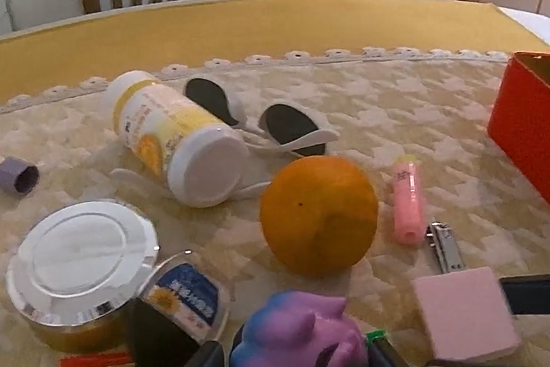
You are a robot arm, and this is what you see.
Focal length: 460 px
(1) Determine the physical width of the orange located at (318, 207).
Solution: 2.0 inches
(2) which one closer to camera, the orange located at (318, 207) or the purple cap located at (14, 174)?
Solution: the orange
(3) The purple horned figurine — depth?
Solution: 5.0 inches
